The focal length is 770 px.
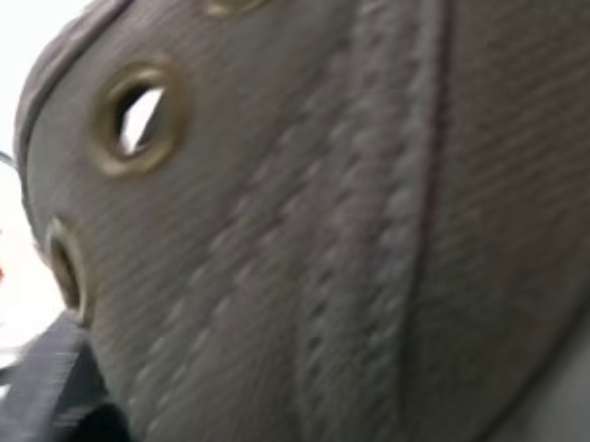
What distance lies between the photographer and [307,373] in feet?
0.20

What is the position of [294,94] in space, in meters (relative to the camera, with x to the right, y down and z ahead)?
(0.000, -0.010, 0.061)

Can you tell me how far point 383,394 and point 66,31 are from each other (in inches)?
1.76

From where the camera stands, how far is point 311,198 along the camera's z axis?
0.06m

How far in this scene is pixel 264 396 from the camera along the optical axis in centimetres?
6.3

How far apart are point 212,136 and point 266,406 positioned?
2.2 cm

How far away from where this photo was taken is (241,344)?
6.3cm

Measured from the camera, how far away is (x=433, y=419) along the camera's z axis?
6.3 centimetres

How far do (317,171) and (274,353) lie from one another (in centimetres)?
1.5

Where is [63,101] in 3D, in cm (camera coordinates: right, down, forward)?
(-2.1, -1.1, 7.2)

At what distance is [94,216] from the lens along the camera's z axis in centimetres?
6.8

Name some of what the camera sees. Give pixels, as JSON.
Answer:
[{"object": "shoe", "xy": [521, 107]}]

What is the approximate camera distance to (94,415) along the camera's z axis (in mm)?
65

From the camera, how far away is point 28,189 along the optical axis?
7.6 centimetres
